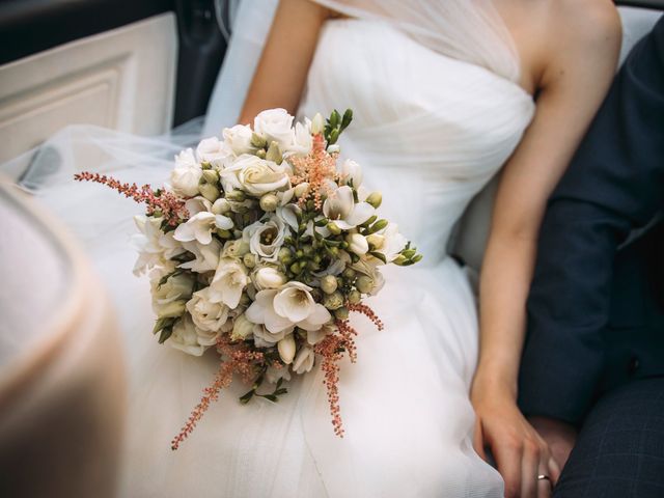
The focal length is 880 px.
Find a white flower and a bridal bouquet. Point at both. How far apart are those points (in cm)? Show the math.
White flower: at (287, 308), depth ≈ 72.5 cm
Bridal bouquet: at (263, 252), depth ≈ 73.3 cm
Gap in the image plane ≈ 5.1 cm
Depth gap = 73.3 − 72.5 = 0.8 cm
Total distance = √(gap in the image plane² + depth gap²) = √(5.1² + 0.8²) = 5.2 cm
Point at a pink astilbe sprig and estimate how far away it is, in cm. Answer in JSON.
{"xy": [143, 196], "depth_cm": 74.1}
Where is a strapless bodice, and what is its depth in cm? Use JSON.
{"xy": [415, 122], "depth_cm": 102.1}
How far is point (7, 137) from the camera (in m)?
1.049
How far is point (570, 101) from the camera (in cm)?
105.5
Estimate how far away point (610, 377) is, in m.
1.004
